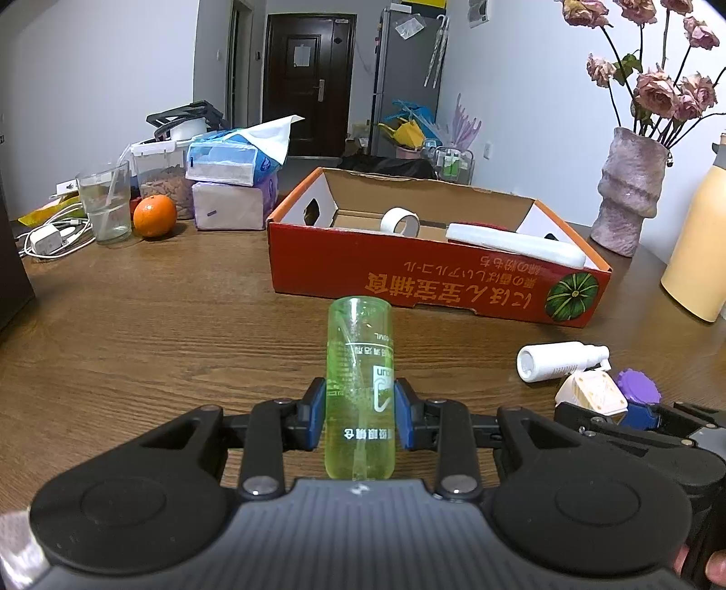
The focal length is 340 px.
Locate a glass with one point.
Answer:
(105,204)

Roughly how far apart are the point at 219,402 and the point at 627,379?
32.1 centimetres

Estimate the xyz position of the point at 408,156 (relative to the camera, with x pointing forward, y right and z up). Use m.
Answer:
(2.385, 0.350, 1.102)

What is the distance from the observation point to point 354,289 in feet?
0.99

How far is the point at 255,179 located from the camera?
38.7cm

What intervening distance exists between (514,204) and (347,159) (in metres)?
1.12

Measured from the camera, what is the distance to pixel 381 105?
2.56 metres

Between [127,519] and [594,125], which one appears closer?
[127,519]

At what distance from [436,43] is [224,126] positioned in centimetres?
276.8

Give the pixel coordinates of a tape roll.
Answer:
(399, 221)

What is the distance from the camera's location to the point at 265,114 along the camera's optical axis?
3.96 meters

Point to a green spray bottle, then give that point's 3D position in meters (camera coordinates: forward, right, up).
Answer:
(360,363), at (0.142, -0.001, -0.026)

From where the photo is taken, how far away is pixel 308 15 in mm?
3188

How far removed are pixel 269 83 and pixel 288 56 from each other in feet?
1.51

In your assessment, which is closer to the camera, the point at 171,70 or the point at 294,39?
the point at 171,70

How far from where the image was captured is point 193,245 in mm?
383

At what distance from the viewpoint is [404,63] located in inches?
92.80

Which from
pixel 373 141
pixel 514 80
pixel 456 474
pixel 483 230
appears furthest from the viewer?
pixel 373 141

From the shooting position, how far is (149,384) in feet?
0.67

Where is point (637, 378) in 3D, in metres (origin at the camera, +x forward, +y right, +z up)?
(0.219, 0.241, -0.066)
